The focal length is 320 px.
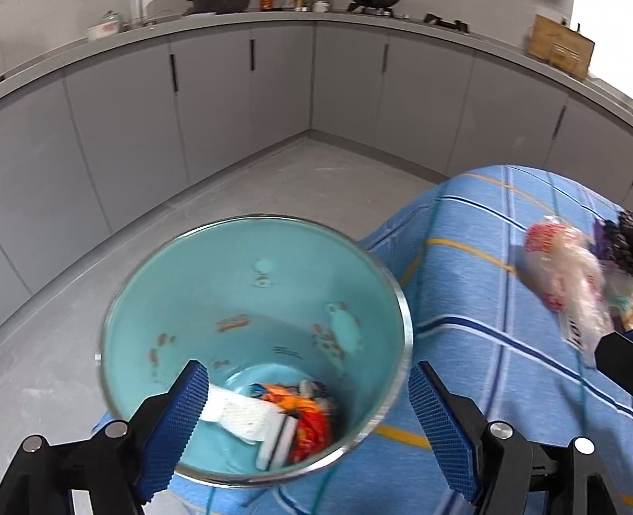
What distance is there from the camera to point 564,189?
0.373m

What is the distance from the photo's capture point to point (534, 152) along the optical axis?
111.1 centimetres

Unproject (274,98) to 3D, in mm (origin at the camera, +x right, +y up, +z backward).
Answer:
(-198, 773, -1425)

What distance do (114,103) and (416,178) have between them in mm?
1413

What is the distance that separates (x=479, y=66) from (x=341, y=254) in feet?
4.288

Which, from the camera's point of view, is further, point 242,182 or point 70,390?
point 242,182

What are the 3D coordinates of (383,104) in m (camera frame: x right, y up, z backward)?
(0.331, 0.758, -1.446)

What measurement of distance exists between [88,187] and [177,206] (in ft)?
1.470

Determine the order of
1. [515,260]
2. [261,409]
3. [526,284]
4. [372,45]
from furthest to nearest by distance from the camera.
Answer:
[372,45] > [261,409] > [515,260] > [526,284]

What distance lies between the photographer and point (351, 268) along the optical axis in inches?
10.68

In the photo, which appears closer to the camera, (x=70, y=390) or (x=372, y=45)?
(x=70, y=390)

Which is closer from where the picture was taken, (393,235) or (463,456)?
(463,456)

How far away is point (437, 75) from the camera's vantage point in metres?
1.201

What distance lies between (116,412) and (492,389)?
0.222 meters

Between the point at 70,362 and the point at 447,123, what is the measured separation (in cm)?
174.7

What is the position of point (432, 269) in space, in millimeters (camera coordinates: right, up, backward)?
(90, -8, -238)

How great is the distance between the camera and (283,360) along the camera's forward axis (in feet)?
1.344

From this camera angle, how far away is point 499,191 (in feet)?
1.070

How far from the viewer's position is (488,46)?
0.965 m

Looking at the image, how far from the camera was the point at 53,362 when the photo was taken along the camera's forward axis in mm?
727

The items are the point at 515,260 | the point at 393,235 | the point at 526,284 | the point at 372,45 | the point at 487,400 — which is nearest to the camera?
the point at 487,400

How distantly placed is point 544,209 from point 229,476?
410mm

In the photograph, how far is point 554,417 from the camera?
13.8cm
